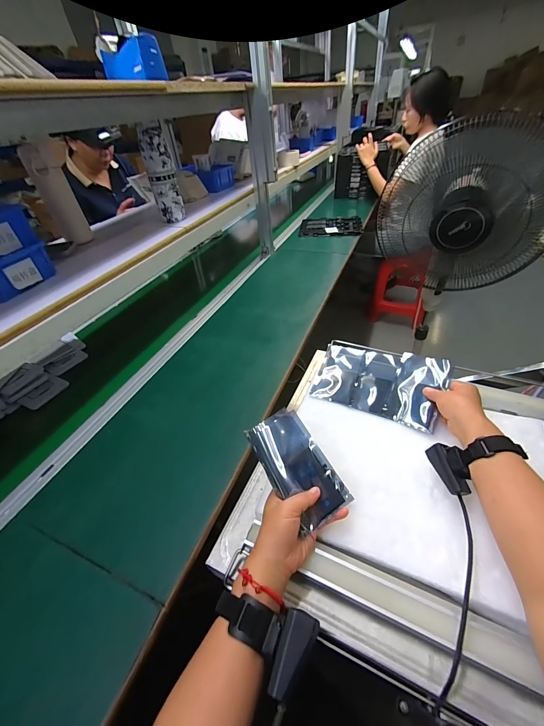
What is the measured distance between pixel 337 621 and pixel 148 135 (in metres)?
0.933

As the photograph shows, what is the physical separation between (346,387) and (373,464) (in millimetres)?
163

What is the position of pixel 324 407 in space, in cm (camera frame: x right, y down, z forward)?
(10.1, 8.6, 55.8)

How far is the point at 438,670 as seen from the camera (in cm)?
31.9

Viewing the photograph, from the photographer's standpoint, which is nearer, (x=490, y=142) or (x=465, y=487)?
(x=465, y=487)

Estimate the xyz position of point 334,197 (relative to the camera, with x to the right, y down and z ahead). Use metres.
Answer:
(0.348, -0.913, 1.611)

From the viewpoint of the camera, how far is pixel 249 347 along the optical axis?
73.4cm

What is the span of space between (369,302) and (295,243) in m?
0.862

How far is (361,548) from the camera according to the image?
38.6cm

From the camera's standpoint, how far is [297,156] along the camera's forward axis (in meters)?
1.240

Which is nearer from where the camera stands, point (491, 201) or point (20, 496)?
point (20, 496)

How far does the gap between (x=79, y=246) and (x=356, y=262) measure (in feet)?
4.878

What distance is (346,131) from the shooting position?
165.8 cm

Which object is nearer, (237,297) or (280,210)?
(237,297)

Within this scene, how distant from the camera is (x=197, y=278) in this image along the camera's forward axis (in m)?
1.290

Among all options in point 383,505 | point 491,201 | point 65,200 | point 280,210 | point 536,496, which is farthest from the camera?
point 280,210

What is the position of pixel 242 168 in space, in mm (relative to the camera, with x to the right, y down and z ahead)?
(-108, -706, 1056)

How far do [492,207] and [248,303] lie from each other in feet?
2.208

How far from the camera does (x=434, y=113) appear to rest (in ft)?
4.120

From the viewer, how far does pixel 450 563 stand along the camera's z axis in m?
0.371

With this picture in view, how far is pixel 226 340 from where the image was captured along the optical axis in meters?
0.754

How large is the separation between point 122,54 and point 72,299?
699 mm

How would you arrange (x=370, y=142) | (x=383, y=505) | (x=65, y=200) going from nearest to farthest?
(x=383, y=505), (x=65, y=200), (x=370, y=142)
